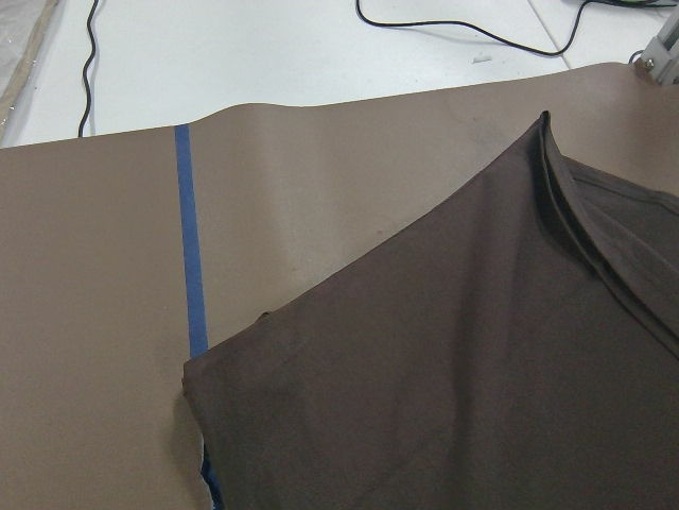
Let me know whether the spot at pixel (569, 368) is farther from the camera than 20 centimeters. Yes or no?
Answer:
yes
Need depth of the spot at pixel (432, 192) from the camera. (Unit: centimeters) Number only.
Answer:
33.9
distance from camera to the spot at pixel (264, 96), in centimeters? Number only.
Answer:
51.7
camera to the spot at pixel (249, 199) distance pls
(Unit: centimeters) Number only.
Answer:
33.3
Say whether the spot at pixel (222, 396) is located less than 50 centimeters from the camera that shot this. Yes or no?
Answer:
yes
